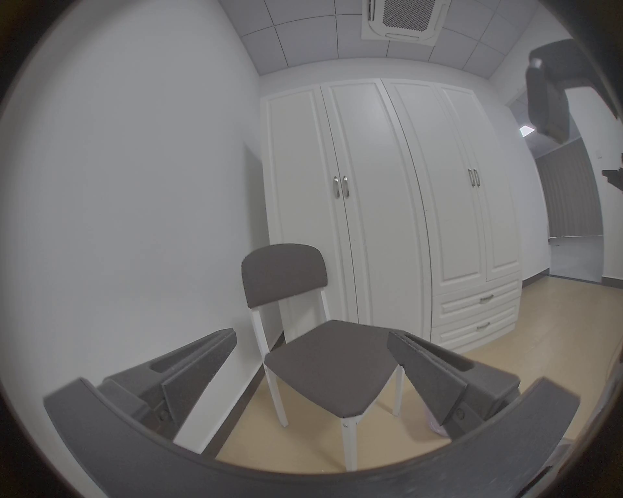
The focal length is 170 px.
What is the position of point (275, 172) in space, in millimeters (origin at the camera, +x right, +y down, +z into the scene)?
(-185, -410, 837)

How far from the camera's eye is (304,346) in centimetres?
53.8

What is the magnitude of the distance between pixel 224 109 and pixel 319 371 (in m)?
1.448

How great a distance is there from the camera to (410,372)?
66 millimetres

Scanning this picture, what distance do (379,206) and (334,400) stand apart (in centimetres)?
77.4

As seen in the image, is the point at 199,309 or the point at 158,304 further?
the point at 199,309

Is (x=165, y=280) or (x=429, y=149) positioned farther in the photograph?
(x=429, y=149)

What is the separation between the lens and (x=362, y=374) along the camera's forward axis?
0.352 meters

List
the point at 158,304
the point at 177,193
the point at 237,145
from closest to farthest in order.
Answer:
the point at 158,304 → the point at 177,193 → the point at 237,145

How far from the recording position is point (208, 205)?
70.3 centimetres

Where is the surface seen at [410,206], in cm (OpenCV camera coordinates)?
(49.2, -21.7, 74.2)

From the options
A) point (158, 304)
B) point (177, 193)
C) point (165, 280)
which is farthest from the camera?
point (177, 193)

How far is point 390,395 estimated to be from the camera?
24.19 inches

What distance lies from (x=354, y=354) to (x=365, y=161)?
841 millimetres

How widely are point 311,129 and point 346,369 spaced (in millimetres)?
1069

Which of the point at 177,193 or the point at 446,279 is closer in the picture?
the point at 177,193

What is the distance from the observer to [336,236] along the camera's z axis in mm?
801

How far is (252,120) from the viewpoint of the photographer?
4.171 ft

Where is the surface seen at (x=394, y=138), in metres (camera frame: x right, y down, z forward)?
(0.447, -0.596, 0.738)

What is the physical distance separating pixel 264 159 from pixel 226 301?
76.9 centimetres

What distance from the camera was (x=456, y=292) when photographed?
2.332 ft

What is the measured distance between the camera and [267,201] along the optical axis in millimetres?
842

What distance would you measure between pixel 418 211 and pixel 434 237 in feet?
0.510
